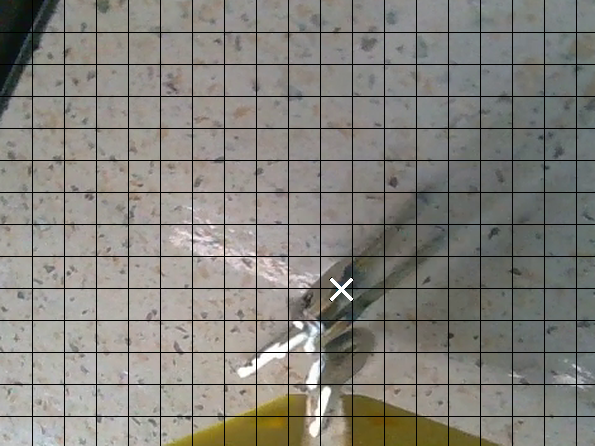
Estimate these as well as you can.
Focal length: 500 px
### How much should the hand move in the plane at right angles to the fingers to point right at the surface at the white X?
right: 0.4 centimetres and up: 1.2 centimetres

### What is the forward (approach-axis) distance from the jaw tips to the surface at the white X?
roughly 2.6 centimetres

